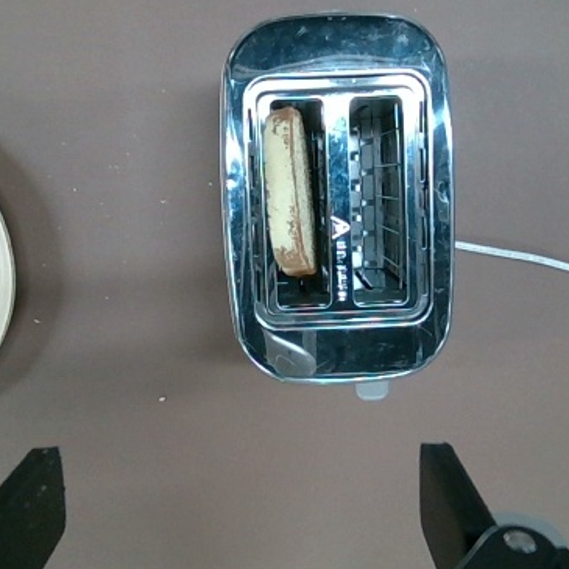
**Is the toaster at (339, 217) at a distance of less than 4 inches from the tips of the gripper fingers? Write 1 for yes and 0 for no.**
0

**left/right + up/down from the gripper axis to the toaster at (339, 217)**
2.0 inches to the right and 1.7 inches up

